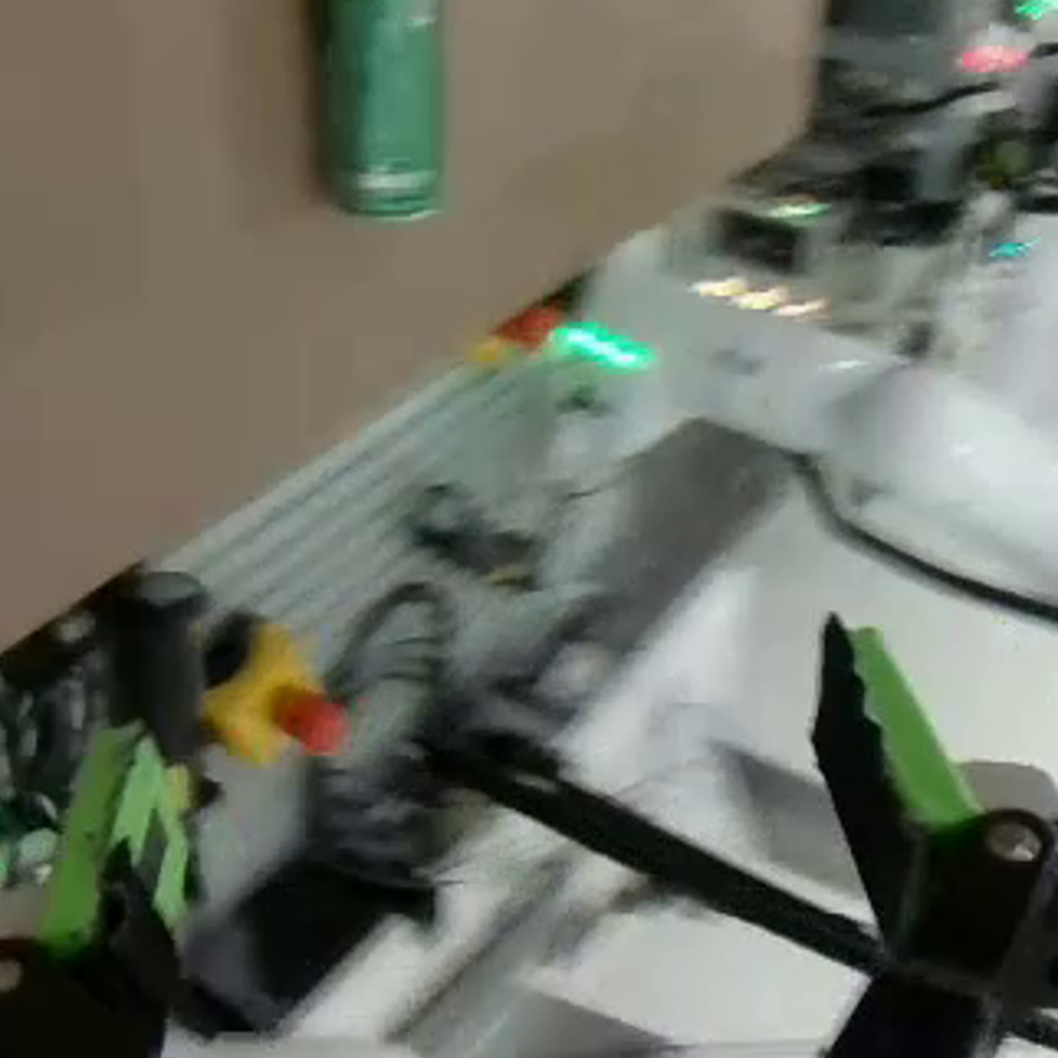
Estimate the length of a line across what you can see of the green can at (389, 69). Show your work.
Real span: about 5.2 cm
Edge pixels: (323, 69), (441, 69)
Apparent span = 441 - 323 = 118 px
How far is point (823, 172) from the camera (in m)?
2.804
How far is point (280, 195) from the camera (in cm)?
52.6
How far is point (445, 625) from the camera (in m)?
1.074
